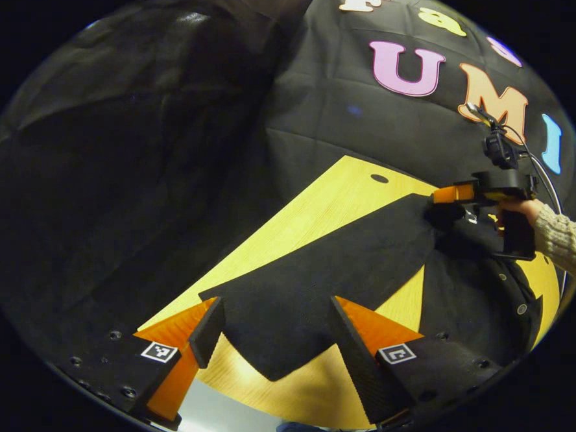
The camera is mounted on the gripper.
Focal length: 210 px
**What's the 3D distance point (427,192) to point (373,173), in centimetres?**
Roughly 18.0 cm.

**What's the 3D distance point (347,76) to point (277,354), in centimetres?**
Roughly 94.5 cm.

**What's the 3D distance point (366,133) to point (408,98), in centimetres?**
Roughly 26.0 cm.

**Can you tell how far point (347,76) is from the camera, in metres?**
Roughly 0.626 m.

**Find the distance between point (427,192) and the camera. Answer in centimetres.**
Roughly 49.4 cm.

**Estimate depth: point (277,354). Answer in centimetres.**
Roughly 12.9 cm.

